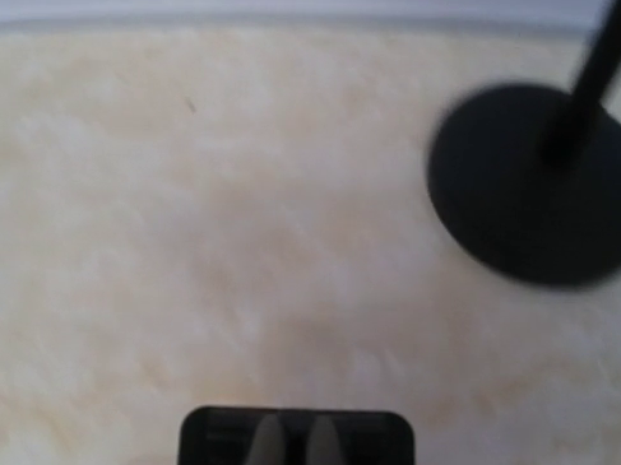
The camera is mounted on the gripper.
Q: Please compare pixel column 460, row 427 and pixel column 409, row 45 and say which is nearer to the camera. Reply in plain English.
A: The closer one is pixel column 460, row 427.
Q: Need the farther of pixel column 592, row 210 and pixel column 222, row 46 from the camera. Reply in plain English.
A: The more distant is pixel column 222, row 46.
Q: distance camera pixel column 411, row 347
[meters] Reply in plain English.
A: The camera is 0.265 m from pixel column 411, row 347.
